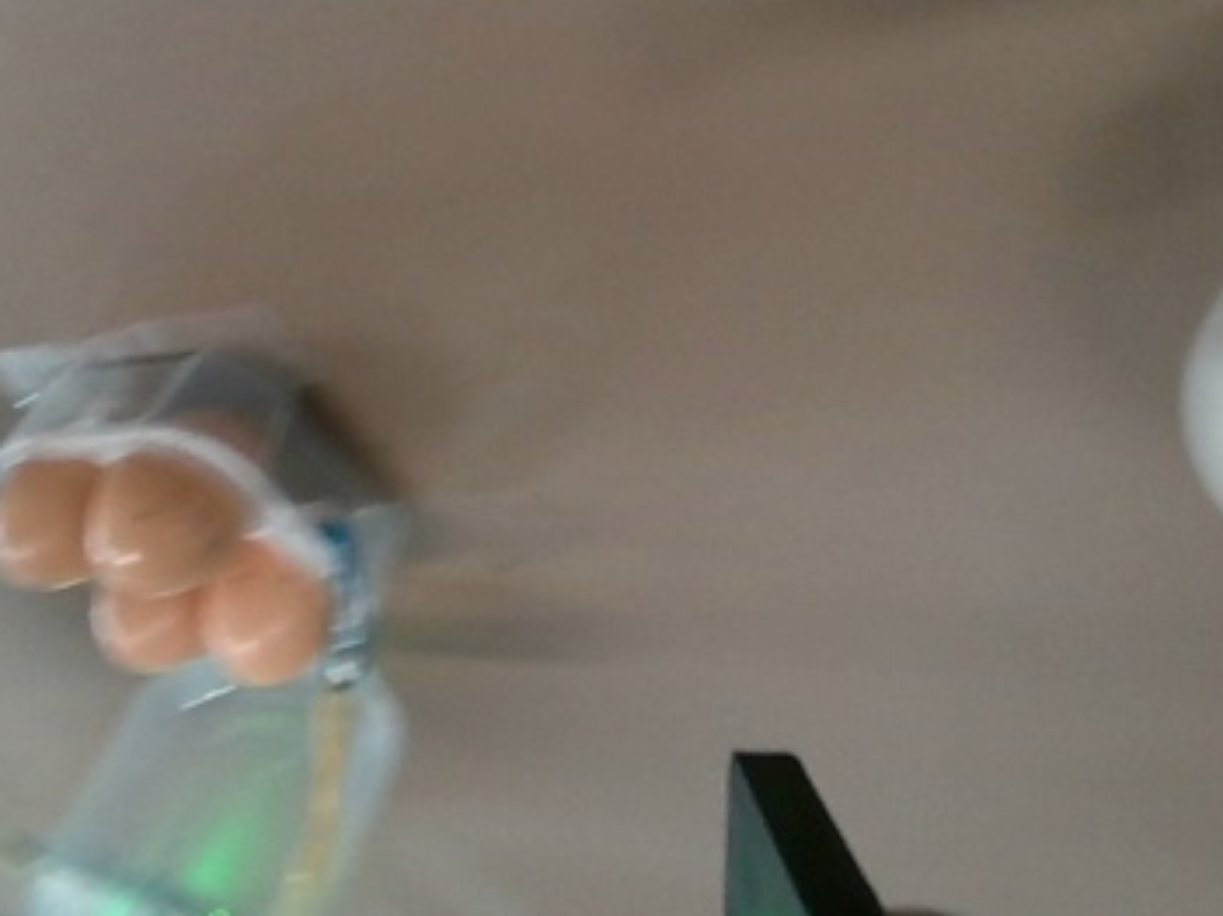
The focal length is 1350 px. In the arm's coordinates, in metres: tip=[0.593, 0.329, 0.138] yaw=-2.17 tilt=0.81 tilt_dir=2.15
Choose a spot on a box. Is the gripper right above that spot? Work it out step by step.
Box: at (165, 531)
Spot straight below the gripper: (646, 81)
Gap right in the image ≈ -0.102 m
Gap up in the image ≈ -0.147 m
Image right, in the arm's axes = (cos(yaw), sin(yaw)) = (cos(-2.17), sin(-2.17)) = (-0.564, -0.826)
Image up, in the arm's axes = (-sin(yaw), cos(yaw)) = (0.826, -0.564)
Move = gap right * image right + gap up * image up = -0.102 * (-0.564, -0.826) + (-0.147) * (0.826, -0.564) = (-0.064, 0.167) m
Target = tip + move = (0.593, 0.329) + (-0.064, 0.167) = (0.529, 0.496) m
Length of the move = sqrt((-0.064)^2 + 0.167^2) = 0.179 m
Lined up (within 0.02 m)? 0.179 >= 0.02, so no
